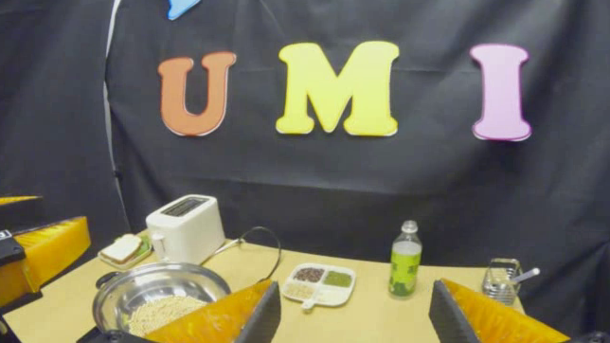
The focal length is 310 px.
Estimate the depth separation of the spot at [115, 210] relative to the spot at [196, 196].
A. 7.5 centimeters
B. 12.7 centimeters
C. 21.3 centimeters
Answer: C
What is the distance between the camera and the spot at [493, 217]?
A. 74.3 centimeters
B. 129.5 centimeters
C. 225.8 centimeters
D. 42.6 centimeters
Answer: A
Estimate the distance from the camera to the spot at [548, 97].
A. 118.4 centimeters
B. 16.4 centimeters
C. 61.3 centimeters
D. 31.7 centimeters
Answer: C
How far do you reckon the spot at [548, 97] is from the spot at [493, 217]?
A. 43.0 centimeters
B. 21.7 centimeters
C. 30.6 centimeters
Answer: A
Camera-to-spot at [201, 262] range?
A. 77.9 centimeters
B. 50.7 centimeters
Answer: A
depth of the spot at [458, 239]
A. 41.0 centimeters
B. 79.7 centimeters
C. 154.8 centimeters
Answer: B
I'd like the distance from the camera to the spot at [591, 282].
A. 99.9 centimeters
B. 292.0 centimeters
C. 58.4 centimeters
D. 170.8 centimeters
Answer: C
